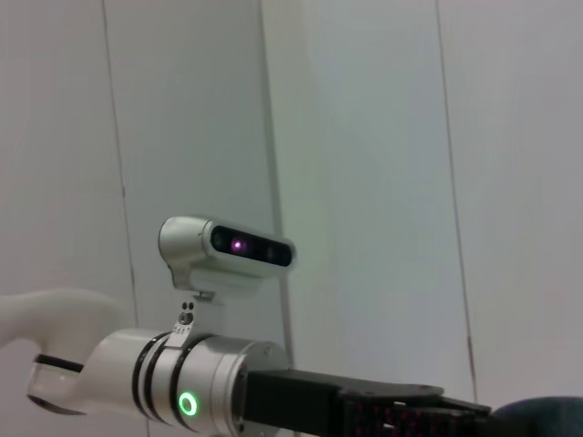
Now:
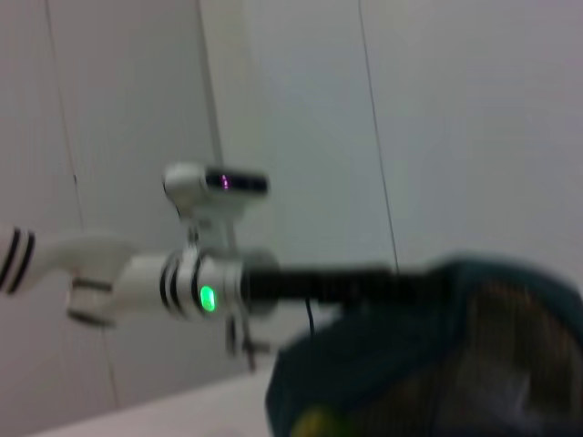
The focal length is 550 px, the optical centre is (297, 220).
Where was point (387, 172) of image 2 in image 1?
[464, 209]
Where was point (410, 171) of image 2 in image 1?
[495, 211]
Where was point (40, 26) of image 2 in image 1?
[89, 35]
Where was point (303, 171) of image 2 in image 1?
[361, 199]
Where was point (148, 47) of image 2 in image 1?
[200, 58]
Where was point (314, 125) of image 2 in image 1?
[376, 147]
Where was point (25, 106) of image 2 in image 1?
[71, 119]
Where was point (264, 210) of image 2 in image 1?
[317, 239]
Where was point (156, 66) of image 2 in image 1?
[208, 78]
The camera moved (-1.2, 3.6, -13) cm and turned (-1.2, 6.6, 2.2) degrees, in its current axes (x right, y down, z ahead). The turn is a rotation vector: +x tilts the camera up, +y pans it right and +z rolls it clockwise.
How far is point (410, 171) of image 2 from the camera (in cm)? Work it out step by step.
Match in image 1: (495, 211)
Lens distortion: small
With the camera's turn undone = (495, 211) rotated by (1.2, -6.6, -2.2) degrees = (425, 194)
Shift in y = 194 - 171 = 23 px
Pixels from centre = 194 - 220 = -26 px
Depth = (focal length × move down - pixels from centre × move ahead) / shift = (550 × 3.6 - (-26) × (-13)) / 23 = (1980 - 338) / 23 = 1642 / 23 = 71.4 cm
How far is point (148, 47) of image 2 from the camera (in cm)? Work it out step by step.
Match in image 1: (200, 58)
Lens distortion: small
With the camera's turn undone = (200, 58) rotated by (1.2, -6.6, -2.2) degrees = (125, 46)
Shift in x = 125 - 148 = -23 px
Pixels from centre = 125 - 297 = -172 px
Depth = (focal length × move right - pixels from centre × move ahead) / shift = (550 × (-1.2) - (-172) × (-13)) / (-23) = (-660 - 2236) / (-23) = -2896 / (-23) = 125.9 cm
